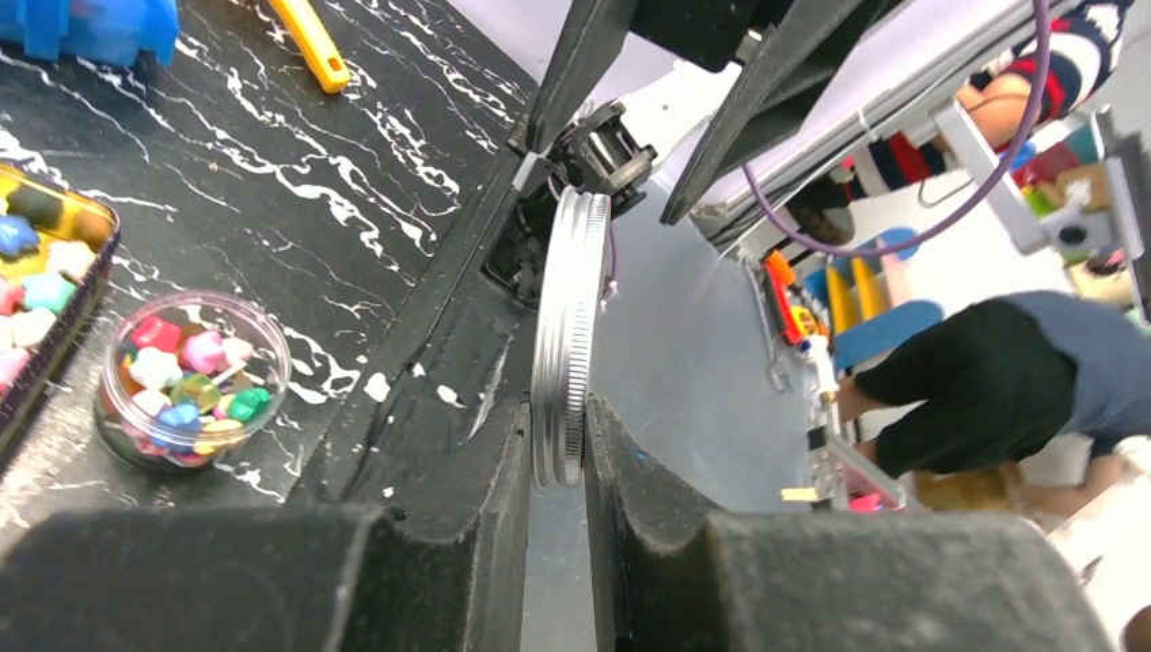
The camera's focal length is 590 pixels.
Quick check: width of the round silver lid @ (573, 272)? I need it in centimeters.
1.2 centimeters, roughly.
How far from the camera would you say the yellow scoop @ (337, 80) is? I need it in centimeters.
Roughly 50.1 centimeters from the viewpoint.
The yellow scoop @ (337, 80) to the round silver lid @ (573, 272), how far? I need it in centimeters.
That's roughly 46.5 centimeters.
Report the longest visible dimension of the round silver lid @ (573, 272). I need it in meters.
0.072 meters, roughly.
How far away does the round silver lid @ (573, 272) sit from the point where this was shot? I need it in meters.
Around 0.132 meters.
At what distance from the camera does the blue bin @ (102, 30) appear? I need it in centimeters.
37.1 centimeters, roughly.
